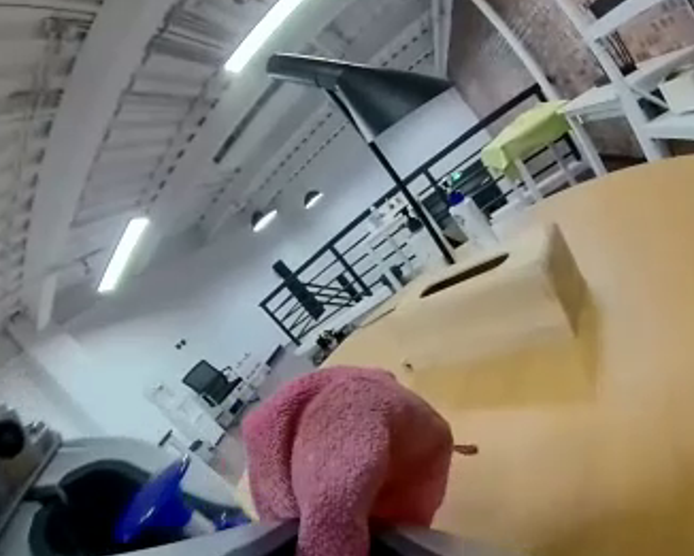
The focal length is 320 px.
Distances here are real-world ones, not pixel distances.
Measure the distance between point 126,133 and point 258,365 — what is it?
11.665 ft

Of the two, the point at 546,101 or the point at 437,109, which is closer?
the point at 546,101

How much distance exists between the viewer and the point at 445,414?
0.308 metres

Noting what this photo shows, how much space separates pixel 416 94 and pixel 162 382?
4584mm

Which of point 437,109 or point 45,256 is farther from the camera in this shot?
point 437,109

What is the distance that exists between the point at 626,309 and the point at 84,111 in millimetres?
2776

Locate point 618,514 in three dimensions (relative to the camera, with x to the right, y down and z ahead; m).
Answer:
(0.161, 0.124, 0.119)

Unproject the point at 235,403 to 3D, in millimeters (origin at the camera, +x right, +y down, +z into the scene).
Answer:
(-1602, 1727, 4154)

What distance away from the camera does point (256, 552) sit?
0.060 m

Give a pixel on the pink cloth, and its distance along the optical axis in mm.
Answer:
[341, 446], 89 mm

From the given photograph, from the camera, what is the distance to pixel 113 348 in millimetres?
3684

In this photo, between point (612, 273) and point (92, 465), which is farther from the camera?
point (612, 273)

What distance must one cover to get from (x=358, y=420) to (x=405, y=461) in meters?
0.023

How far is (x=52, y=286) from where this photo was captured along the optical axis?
2.793 meters

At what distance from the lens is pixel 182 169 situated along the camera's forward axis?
3.824m

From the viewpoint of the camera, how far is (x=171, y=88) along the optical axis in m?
2.642

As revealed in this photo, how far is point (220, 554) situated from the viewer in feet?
0.187

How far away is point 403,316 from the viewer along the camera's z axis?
0.412 m
